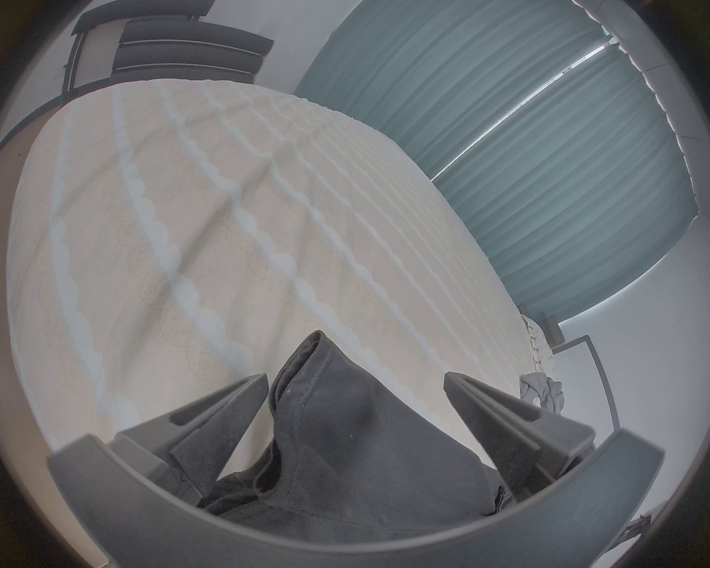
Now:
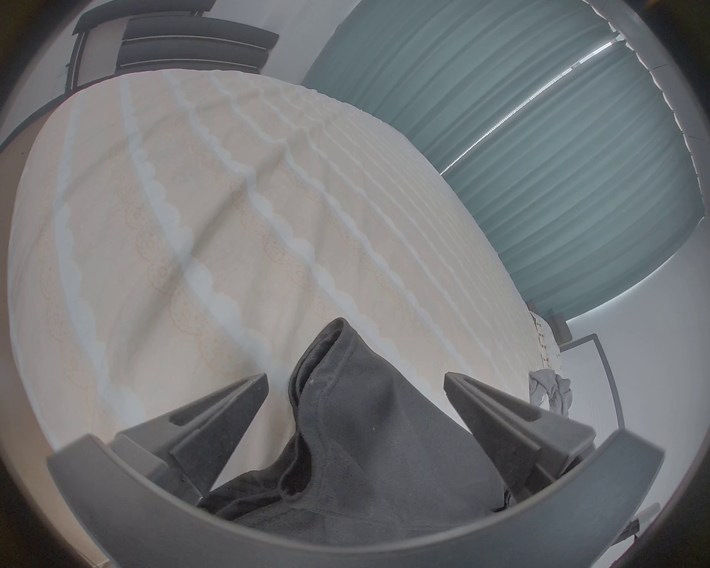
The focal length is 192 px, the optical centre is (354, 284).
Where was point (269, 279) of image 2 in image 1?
[251, 294]
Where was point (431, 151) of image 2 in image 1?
[424, 156]
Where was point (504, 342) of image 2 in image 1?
[493, 347]
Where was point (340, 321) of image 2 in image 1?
[318, 333]
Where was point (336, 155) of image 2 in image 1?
[323, 166]
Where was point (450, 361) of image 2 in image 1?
[433, 368]
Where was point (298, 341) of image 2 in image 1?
[279, 352]
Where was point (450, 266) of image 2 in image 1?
[436, 273]
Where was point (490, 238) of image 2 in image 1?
[481, 243]
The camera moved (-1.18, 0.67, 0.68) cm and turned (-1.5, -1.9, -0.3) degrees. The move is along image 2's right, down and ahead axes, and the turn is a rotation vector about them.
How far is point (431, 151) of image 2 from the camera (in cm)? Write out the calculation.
Match in image 1: (424, 156)
Lens distortion: too large to triangulate
Depth ≈ 122.7 cm
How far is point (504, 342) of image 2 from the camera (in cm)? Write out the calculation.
Match in image 1: (493, 347)
Lens distortion: too large to triangulate
Depth ≈ 39.0 cm
